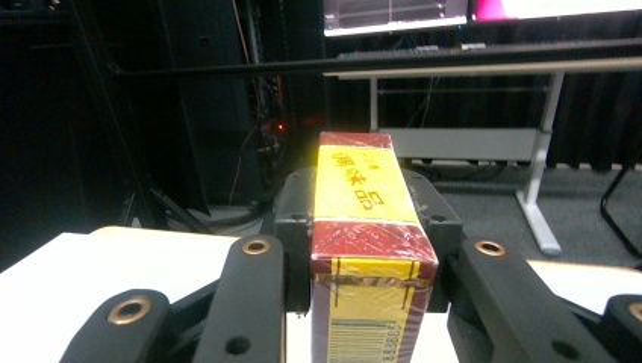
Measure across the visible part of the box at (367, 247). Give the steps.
True size ≈ 2.6 cm
Edges: (309, 247), (432, 247)
Size in the image = 432 - 309 = 123 px
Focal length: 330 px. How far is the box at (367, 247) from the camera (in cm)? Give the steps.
Depth = focal length * true size / size in the image = 330 * 2.6 / 123 = 7.0 cm
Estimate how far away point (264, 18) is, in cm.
196.5
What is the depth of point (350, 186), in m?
0.09
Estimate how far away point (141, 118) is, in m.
1.36
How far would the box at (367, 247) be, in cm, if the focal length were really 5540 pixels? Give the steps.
Depth = focal length * true size / size in the image = 5540 * 2.6 / 123 = 117.1 cm
